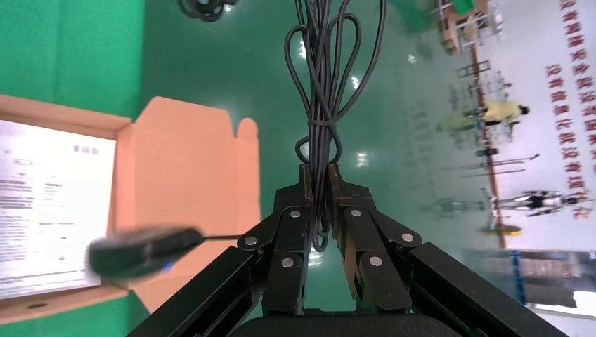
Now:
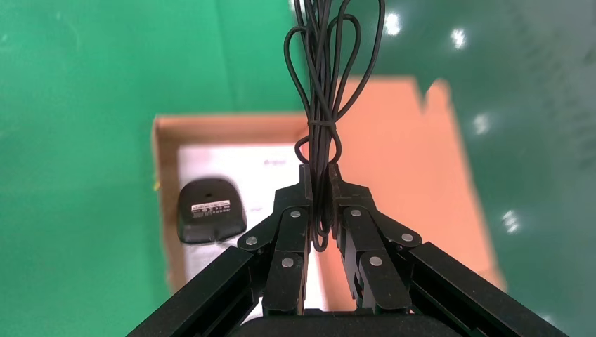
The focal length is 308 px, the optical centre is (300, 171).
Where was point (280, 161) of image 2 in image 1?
[92, 149]
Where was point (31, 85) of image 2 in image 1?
out of view
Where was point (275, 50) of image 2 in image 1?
[114, 56]
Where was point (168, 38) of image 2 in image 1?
out of view
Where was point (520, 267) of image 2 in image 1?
hidden
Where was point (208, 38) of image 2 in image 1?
[41, 28]
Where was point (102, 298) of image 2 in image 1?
out of view
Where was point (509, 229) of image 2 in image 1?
hidden
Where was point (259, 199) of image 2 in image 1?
[60, 178]
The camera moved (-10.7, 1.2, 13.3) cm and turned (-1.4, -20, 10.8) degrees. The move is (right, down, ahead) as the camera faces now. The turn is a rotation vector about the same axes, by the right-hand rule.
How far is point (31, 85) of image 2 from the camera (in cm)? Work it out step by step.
Same point in image 1: out of view, so can't triangulate
Estimated depth ≈ 27.5 cm
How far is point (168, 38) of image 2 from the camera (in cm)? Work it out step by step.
Same point in image 1: out of view, so can't triangulate
Estimated depth ≈ 34.6 cm
